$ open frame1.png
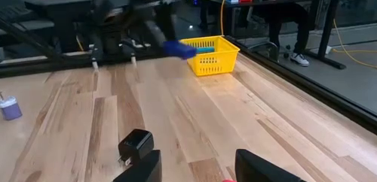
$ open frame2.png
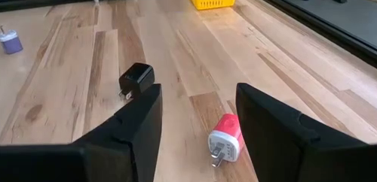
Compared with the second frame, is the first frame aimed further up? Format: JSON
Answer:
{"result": "yes"}
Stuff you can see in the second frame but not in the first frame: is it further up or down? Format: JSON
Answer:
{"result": "down"}
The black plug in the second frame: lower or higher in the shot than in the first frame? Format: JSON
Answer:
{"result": "higher"}
